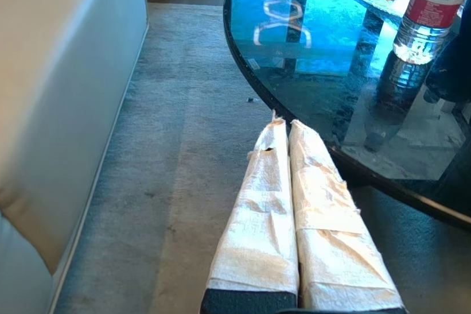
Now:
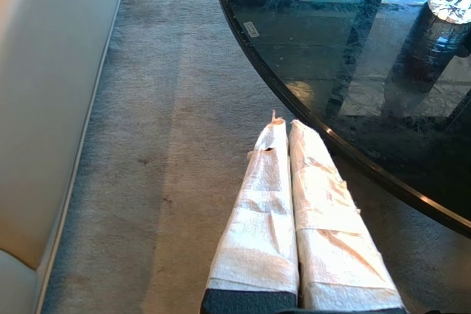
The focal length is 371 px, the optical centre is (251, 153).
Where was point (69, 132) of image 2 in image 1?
[92, 156]
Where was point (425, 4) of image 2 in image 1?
[392, 51]
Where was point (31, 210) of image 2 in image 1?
[58, 215]
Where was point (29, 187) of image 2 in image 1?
[59, 193]
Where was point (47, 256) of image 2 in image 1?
[63, 264]
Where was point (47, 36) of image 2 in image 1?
[85, 72]
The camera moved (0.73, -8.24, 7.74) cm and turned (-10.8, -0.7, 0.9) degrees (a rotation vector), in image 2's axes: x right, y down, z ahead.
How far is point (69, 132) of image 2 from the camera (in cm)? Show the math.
Match in image 1: (92, 156)
Lens distortion: small
Without the rotation = (92, 156) rotated by (10.8, 0.7, -0.9) degrees = (94, 88)
Disparity in y = 88 - 132 = -44 px
Pixels from centre = 88 - 153 = -65 px
Depth = (focal length * move down - pixels from centre * move ahead) / disparity = (371 * (-8.24) - (-65) * 7.74) / (-44) = (-3057.04 - (-503.1)) / (-44) = -2553.94 / (-44) = 58.0 cm
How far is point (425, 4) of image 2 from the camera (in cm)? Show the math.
Match in image 1: (392, 51)
Lens distortion: small
Without the rotation = (392, 51) rotated by (10.8, 0.7, -0.9) degrees = (406, -33)
Disparity in y = -33 - 4 = -37 px
Pixels from centre = -33 - 153 = -186 px
Depth = (focal length * move down - pixels from centre * move ahead) / disparity = (371 * (-8.24) - (-186) * 7.74) / (-37) = (-3057.04 - (-1439.64)) / (-37) = -1617.4 / (-37) = 43.7 cm
